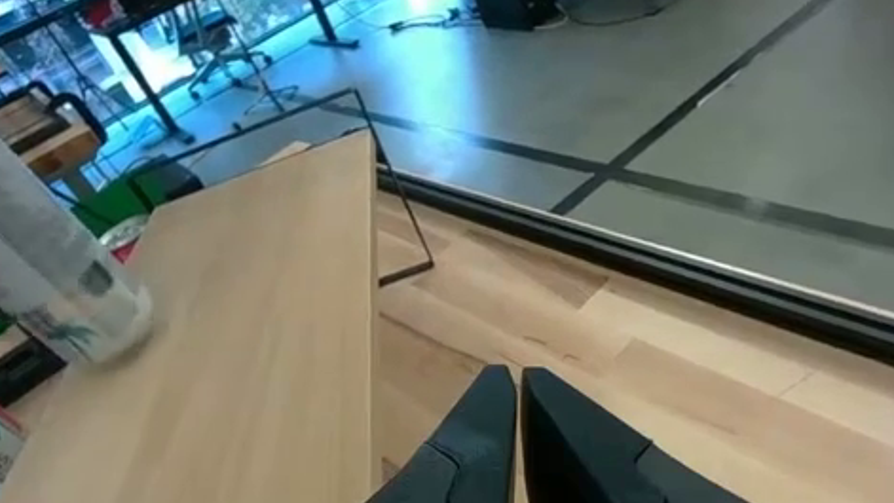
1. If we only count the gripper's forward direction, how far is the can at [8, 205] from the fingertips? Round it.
Close to 17 centimeters.
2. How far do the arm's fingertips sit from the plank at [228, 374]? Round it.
roughly 22 centimeters
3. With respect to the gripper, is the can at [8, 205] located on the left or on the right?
Left, that's it.
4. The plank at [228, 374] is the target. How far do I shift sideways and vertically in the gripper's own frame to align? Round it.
The gripper should go 12 centimeters left and 8 centimeters down.
